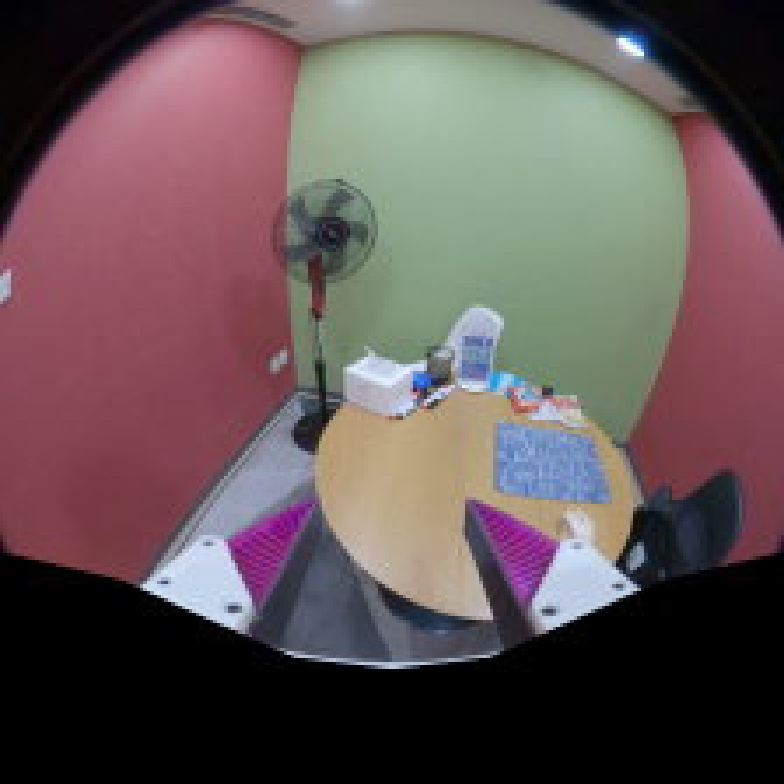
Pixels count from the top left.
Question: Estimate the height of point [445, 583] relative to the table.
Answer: 0.0 inches.

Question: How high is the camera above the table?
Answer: 18.8 inches.

